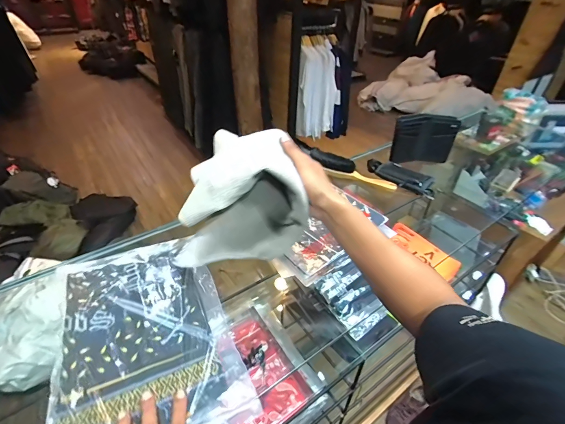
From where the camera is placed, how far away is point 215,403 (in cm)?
38.9

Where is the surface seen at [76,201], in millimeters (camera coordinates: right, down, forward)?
(-1600, -81, 2384)

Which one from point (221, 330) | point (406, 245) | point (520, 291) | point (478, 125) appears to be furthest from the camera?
point (520, 291)

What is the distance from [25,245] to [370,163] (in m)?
2.200

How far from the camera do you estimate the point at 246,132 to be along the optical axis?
2.611 meters

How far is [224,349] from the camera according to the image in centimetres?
43.5

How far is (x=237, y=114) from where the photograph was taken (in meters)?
2.524

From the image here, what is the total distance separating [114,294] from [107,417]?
18.9 cm

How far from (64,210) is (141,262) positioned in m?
1.882

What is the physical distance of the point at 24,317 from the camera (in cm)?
135.8

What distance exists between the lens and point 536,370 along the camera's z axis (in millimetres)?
229

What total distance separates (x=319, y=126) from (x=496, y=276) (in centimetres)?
198.2

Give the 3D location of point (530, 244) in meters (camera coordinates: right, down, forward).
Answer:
(1.066, 0.141, 1.320)

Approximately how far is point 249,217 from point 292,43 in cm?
241.8

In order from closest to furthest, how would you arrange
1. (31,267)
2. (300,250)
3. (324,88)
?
(300,250) → (31,267) → (324,88)

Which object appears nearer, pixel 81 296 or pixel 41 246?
pixel 81 296

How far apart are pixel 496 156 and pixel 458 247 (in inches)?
18.17

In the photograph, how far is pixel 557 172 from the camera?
132.3cm

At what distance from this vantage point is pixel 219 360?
0.426 m

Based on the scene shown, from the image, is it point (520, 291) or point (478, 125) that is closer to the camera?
point (478, 125)

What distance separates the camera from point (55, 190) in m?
2.223

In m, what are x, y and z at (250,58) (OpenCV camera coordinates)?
(-0.238, -1.128, 2.255)
